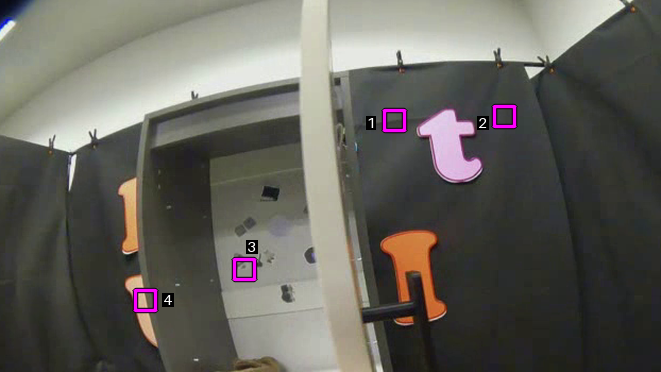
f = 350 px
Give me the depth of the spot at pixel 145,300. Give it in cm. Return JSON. {"value_cm": 94.1}
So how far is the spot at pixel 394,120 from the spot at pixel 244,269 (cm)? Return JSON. {"value_cm": 63.8}
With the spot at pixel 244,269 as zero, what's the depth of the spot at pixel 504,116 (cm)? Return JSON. {"value_cm": 22.9}
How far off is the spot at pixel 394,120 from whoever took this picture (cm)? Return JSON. {"value_cm": 102.8}
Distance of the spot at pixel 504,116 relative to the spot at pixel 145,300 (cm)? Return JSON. {"value_cm": 130.1}
